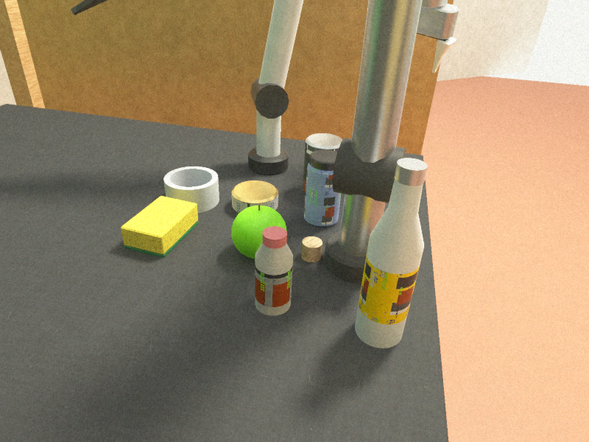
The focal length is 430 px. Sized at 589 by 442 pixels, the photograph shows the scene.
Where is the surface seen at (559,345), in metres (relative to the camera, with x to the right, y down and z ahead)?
(0.856, 0.402, 1.393)

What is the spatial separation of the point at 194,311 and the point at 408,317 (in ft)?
0.926

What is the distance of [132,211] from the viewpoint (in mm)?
771

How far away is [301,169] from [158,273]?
1.420 feet

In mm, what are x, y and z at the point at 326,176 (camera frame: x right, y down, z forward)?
(52, -72, 697)

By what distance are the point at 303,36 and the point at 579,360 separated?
127.5 centimetres

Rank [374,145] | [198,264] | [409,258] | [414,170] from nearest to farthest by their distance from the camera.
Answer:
1. [414,170]
2. [409,258]
3. [374,145]
4. [198,264]

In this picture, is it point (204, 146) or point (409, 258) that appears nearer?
point (409, 258)

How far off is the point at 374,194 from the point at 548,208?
201.2cm

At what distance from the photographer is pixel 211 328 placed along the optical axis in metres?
0.543

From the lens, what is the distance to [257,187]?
79.7 cm

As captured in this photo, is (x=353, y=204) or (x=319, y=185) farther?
(x=319, y=185)

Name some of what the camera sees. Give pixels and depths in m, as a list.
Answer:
- cylinder (311,249): 0.655 m
- bottle (392,261): 0.459 m
- jar (321,190): 0.712 m

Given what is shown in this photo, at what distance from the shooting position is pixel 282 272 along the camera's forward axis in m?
0.531

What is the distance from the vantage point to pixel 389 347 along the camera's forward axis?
0.528m

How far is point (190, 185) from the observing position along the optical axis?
83.9 cm

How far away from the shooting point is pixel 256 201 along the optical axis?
75.6 centimetres

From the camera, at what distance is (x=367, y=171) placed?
55.0 cm
